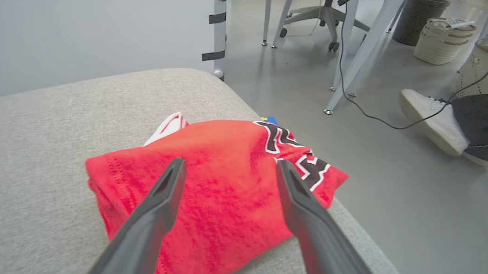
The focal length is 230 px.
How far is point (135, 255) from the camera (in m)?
0.065
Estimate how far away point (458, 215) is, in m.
0.684
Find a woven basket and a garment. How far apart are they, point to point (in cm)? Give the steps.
Woven basket: pixel (442, 44), depth ≈ 148.8 cm
Garment: pixel (214, 196), depth ≈ 16.8 cm
Difference across the image ≈ 168.1 cm
Depth difference = 148.8 - 16.8 = 132.0 cm
Distance = sqrt(difference across the image^2 + depth difference^2) = sqrt(168.1^2 + 132.0^2) = 213.7 cm
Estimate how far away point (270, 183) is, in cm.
18.4
